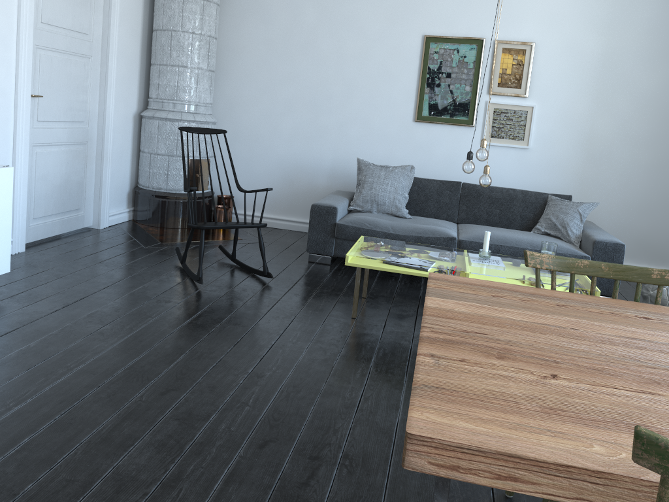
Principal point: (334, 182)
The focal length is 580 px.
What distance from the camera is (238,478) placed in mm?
1865

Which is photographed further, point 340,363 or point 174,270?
point 174,270

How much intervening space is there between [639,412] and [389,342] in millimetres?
2161

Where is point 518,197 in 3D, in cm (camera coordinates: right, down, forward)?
(160, 13, 502)

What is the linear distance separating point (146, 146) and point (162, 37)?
1013 mm

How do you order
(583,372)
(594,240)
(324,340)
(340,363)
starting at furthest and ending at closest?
1. (594,240)
2. (324,340)
3. (340,363)
4. (583,372)

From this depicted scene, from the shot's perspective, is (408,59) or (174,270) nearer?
(174,270)

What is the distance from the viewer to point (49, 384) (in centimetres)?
234

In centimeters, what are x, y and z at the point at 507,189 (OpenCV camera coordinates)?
(153, 6, 507)

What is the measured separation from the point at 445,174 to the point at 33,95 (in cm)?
355

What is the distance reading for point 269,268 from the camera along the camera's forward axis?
4.35 metres

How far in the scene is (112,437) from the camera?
6.64 feet

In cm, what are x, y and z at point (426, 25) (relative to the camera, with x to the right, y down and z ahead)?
(87, -148, 542)

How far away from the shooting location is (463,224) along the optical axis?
5064mm

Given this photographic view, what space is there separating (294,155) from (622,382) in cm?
477

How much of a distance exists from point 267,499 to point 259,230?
7.85ft

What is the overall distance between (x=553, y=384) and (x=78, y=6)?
4.60 metres

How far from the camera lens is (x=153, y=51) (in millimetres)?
5407

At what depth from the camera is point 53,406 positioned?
2181 millimetres

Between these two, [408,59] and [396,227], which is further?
[408,59]

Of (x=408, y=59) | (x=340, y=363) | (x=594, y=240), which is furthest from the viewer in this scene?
(x=408, y=59)

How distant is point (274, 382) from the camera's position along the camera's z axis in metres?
2.54

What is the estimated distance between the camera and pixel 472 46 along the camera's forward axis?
211 inches
